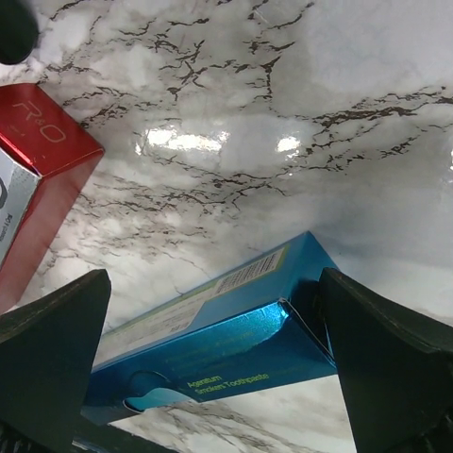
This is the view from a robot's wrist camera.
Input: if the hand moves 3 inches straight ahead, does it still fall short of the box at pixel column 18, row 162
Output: No.
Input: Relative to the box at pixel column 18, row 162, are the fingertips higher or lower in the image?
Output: Lower.
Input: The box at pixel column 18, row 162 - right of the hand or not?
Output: No.
